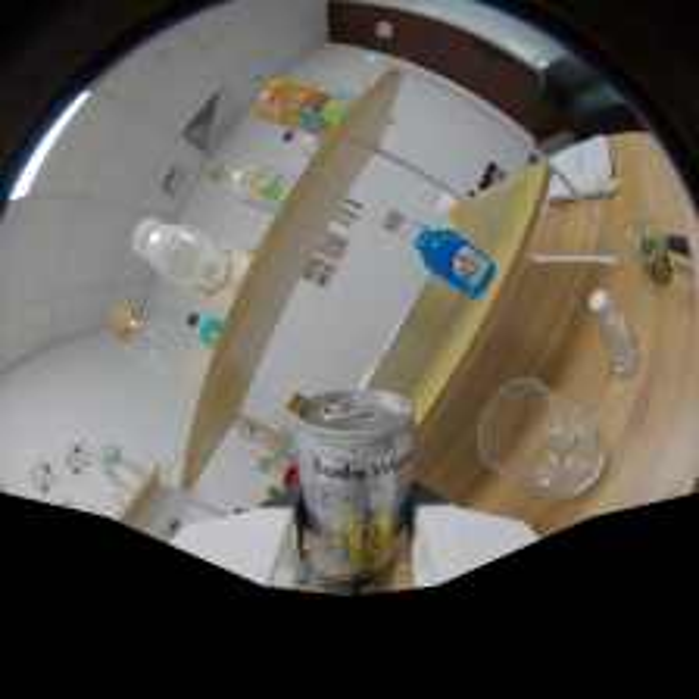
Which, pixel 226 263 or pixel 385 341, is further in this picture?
pixel 385 341

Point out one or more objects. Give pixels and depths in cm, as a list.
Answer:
- soda can [357, 488]: 9.1 cm

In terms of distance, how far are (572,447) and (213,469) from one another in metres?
1.365

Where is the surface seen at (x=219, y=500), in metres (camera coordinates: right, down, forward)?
(-0.565, 0.653, 0.961)

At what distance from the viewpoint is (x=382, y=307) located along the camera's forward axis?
2.009m

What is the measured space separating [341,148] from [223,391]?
0.237 m

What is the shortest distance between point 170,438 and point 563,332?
4.923ft

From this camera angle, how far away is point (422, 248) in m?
0.202

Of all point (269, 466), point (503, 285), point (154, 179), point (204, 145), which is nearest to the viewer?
point (503, 285)

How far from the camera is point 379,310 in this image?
2015 millimetres

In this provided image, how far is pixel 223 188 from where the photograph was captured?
5.711 feet

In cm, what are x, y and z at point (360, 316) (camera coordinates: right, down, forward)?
(8.0, -25.9, 202.3)

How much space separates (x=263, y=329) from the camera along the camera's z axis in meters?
0.294

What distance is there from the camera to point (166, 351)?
21.2 centimetres

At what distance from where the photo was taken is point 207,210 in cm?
178.1

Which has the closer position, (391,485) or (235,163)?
(391,485)

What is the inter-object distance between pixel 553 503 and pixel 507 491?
0.073 m

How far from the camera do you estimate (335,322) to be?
2.032 m
